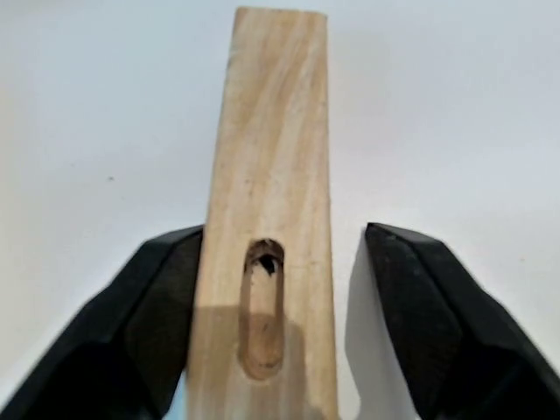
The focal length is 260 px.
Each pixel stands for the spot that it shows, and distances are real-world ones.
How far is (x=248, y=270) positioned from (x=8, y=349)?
88 mm

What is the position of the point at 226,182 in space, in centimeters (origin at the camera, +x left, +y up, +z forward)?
(1.9, 1.3, 8.4)

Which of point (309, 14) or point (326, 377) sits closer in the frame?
point (326, 377)

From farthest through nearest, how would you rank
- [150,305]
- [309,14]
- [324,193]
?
1. [309,14]
2. [324,193]
3. [150,305]

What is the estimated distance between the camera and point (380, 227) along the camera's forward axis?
0.292 feet

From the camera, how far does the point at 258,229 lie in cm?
7.8

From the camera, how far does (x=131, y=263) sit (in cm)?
6.6

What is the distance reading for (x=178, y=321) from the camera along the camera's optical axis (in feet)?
0.228

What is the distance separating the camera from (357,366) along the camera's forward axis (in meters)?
0.084

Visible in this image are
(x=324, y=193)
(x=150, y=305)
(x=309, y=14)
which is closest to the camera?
(x=150, y=305)

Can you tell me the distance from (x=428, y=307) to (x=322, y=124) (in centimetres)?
6.3

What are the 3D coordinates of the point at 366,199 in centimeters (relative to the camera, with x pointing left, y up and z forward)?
(-3.1, 0.9, 10.1)

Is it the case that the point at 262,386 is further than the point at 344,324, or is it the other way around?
the point at 344,324

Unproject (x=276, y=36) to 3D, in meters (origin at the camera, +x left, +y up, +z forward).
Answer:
(0.003, 0.070, 0.099)

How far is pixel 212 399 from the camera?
6.4 cm

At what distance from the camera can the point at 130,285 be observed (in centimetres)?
6.0

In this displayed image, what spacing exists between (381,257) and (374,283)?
0.041 feet

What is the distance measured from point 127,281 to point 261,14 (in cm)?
10.5

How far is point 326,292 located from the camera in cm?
7.2

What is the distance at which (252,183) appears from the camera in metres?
0.083

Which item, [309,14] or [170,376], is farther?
[309,14]

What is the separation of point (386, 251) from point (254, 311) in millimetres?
44
